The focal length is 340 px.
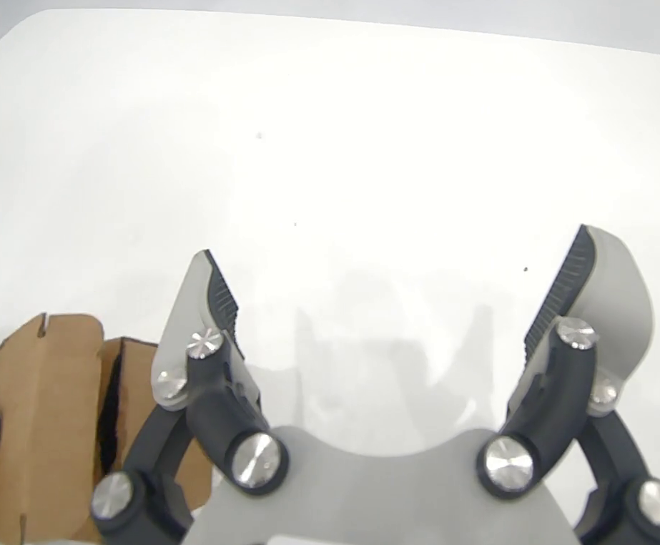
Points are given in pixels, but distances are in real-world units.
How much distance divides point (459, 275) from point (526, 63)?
240 millimetres

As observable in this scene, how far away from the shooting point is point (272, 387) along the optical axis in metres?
0.235

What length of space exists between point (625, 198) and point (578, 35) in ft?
4.910

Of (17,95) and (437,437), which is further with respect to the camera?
(17,95)

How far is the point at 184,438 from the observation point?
0.294 ft

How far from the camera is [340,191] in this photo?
281 mm

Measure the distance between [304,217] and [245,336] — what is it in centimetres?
9.9

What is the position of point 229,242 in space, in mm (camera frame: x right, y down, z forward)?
(-76, -24, 284)

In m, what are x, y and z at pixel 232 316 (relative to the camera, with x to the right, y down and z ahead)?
(-0.029, 0.014, 0.115)

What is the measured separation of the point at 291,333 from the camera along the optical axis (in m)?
0.246

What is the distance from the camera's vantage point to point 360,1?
1.485 meters

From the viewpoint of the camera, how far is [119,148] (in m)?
0.355

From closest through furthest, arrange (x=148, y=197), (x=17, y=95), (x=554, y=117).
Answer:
(x=554, y=117) < (x=148, y=197) < (x=17, y=95)

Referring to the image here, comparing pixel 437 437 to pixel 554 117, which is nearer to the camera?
pixel 437 437

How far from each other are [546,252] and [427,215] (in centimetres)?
8.9

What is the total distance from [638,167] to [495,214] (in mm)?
125

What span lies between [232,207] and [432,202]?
0.167 metres

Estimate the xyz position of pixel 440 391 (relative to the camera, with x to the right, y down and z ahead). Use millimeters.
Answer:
(70, 73, 211)

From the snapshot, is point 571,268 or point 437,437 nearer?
point 571,268

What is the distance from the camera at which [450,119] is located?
286 mm

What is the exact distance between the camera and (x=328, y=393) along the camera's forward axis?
0.226 m

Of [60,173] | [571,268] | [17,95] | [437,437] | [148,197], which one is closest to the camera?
[571,268]

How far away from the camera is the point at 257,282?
265 millimetres
